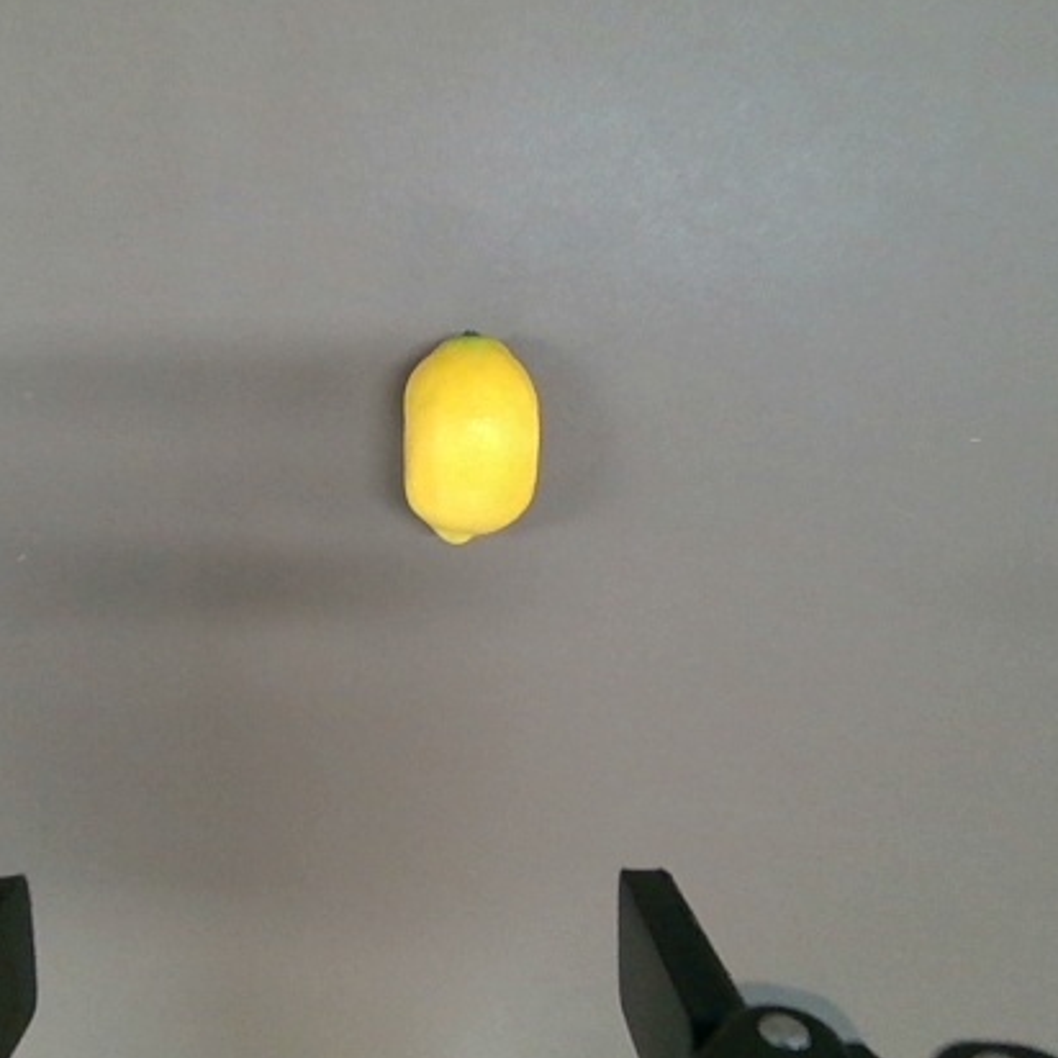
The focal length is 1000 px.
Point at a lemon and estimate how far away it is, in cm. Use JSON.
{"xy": [468, 401], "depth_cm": 39.9}
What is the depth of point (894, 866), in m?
0.51
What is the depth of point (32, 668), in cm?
51.7
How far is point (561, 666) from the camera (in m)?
0.49
